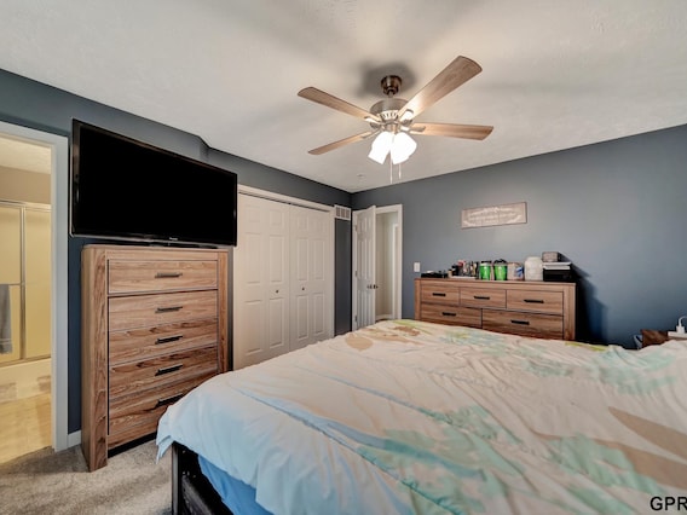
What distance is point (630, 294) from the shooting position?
2.62 meters

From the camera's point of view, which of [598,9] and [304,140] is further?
[304,140]

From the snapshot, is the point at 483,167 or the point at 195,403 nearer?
the point at 195,403

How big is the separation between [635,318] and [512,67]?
99.1 inches

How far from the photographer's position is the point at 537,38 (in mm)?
1466

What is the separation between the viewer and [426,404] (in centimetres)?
107

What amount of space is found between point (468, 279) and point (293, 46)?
264cm

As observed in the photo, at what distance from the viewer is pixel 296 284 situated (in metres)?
3.90

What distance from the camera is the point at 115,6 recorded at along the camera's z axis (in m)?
1.35

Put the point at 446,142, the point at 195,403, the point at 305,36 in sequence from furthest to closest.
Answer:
the point at 446,142, the point at 305,36, the point at 195,403

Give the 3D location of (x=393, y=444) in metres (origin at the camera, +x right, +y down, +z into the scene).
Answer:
(0.15, 0.54, 0.84)

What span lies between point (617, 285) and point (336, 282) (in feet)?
10.5

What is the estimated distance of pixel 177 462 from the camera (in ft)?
4.24

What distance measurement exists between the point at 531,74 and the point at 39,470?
3.84 m

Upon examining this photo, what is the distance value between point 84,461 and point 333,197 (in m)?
3.68

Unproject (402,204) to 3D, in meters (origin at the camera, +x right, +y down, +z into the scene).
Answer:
(0.85, -0.75, 4.16)

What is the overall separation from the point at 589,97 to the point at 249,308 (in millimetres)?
3531

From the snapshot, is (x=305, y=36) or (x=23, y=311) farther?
(x=23, y=311)

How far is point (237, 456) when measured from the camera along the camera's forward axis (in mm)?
934

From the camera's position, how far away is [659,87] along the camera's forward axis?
6.12 ft

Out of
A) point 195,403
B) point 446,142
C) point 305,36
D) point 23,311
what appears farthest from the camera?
point 23,311

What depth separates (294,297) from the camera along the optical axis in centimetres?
387

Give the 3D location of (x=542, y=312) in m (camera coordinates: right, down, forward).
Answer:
(1.85, 0.51, 2.67)
